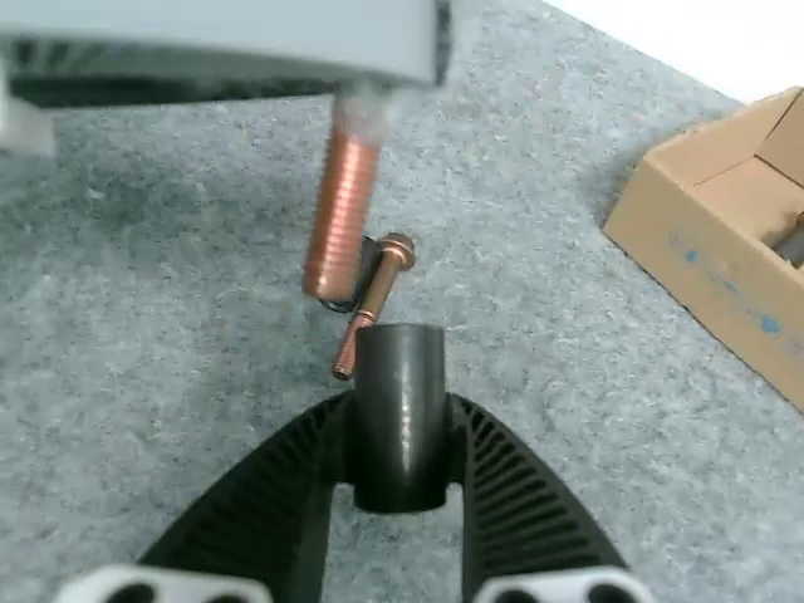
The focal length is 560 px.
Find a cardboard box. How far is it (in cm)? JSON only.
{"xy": [676, 231], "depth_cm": 26.1}
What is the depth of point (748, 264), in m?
0.239
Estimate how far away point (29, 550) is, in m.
0.175
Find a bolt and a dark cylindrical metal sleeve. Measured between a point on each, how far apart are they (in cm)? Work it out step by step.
Bolt: pixel (397, 250), depth ≈ 25.5 cm
Dark cylindrical metal sleeve: pixel (397, 427), depth ≈ 10.9 cm
Difference across the image ≈ 4.8 cm
Depth difference = 25.5 - 10.9 = 14.6 cm
Distance = √(difference across the image² + depth difference²) = √(4.8² + 14.6²) = 15.4 cm
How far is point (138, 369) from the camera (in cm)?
21.6
